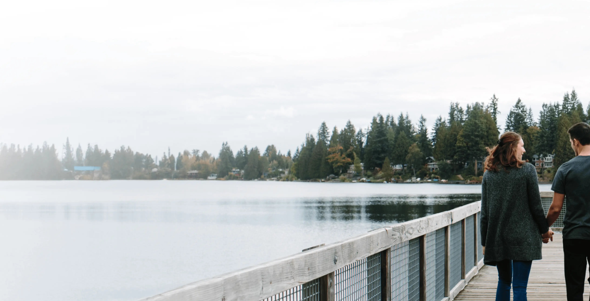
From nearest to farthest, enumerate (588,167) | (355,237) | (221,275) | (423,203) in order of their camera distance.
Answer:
(221,275) < (355,237) < (588,167) < (423,203)

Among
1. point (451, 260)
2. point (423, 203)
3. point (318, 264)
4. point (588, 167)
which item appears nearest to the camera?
point (318, 264)

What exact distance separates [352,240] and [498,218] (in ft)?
5.50

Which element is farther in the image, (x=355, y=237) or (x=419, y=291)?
(x=419, y=291)

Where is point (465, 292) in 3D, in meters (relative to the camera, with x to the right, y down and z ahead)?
(2.09, 1.74, 7.45)

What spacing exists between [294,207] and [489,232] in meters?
58.2

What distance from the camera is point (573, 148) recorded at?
5040 mm

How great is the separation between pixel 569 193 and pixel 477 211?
422cm

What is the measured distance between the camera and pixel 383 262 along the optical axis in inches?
170

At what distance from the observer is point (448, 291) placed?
21.8ft

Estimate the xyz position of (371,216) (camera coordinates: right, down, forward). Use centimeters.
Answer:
(621, 539, 4958)

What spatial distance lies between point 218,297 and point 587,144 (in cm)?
365

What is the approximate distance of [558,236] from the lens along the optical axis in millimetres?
14383

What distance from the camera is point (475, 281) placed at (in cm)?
829

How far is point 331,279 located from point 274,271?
0.73 meters

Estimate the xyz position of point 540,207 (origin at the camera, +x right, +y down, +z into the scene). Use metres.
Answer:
(1.86, 0.43, 4.62)

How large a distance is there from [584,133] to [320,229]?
3590 centimetres

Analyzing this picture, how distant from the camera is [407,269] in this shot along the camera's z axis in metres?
5.06

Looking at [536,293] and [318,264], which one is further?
[536,293]

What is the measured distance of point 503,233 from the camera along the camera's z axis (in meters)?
4.68

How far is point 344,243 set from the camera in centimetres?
341

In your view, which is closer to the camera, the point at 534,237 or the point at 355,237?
the point at 355,237

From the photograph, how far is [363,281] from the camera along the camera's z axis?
3977 mm
